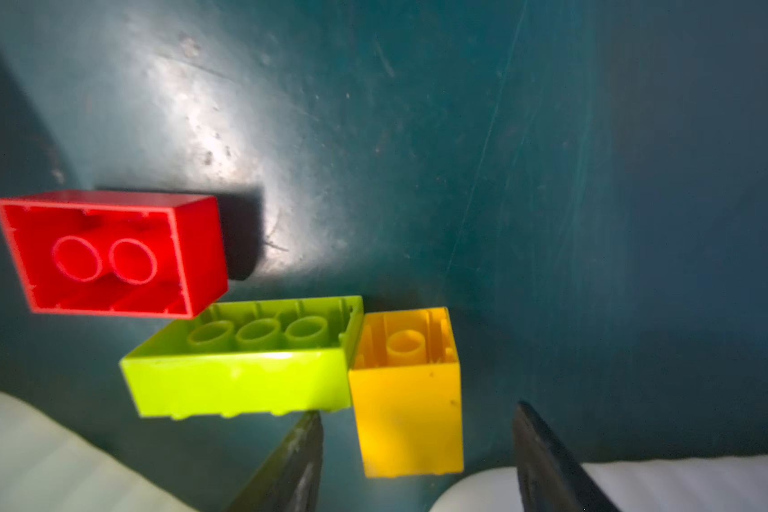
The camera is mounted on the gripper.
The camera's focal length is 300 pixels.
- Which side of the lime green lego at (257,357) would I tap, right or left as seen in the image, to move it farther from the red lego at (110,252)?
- left
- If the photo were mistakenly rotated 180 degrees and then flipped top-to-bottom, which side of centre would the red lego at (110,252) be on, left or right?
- right
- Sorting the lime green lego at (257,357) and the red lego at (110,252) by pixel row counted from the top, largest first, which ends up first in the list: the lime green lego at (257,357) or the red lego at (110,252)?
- the lime green lego
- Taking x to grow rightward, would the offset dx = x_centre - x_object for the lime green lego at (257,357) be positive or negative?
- positive
